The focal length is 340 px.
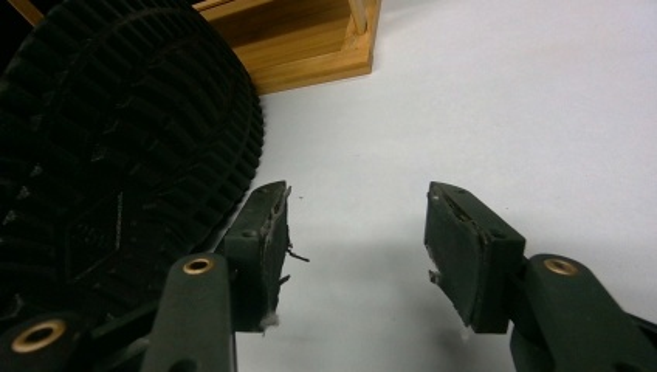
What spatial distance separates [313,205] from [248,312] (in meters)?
0.09

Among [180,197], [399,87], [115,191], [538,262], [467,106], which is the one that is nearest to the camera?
[538,262]

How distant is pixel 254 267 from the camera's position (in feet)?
0.24

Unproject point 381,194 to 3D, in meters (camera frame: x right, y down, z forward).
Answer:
(0.024, 0.004, 0.151)

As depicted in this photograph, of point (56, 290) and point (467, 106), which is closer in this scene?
point (56, 290)

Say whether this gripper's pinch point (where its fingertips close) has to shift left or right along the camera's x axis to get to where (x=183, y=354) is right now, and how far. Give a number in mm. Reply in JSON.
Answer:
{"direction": "left", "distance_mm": 29}

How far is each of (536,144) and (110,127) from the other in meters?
0.17

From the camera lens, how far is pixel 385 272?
128 millimetres

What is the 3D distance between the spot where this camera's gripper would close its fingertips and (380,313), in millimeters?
41

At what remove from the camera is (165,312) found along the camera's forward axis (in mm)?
55

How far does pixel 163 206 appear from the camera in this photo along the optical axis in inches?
5.43

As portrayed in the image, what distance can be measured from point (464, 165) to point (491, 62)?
0.07m

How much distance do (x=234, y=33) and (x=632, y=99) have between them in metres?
0.31

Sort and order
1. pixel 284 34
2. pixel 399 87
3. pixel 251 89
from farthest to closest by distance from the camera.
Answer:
pixel 284 34 → pixel 251 89 → pixel 399 87

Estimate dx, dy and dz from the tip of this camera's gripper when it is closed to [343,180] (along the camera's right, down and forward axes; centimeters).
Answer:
(-0.1, -0.9, 5.2)

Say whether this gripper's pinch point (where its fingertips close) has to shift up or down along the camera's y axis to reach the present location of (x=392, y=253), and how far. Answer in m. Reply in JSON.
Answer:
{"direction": "down", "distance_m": 0.020}

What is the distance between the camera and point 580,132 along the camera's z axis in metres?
0.14

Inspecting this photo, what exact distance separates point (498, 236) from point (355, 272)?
0.237ft

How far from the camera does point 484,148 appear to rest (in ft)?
0.49

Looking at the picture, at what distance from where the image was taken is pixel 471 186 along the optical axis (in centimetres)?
13.8

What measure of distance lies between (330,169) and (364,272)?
2.36 inches

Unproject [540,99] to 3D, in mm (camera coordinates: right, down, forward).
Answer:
(98, -40, 155)

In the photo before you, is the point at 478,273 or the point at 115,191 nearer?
the point at 478,273

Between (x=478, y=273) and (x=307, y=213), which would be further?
(x=307, y=213)

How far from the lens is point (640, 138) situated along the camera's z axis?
0.417 feet

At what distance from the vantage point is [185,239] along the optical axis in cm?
14.6

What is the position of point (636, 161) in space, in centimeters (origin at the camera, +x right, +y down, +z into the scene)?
(11.3, -0.9, 12.2)
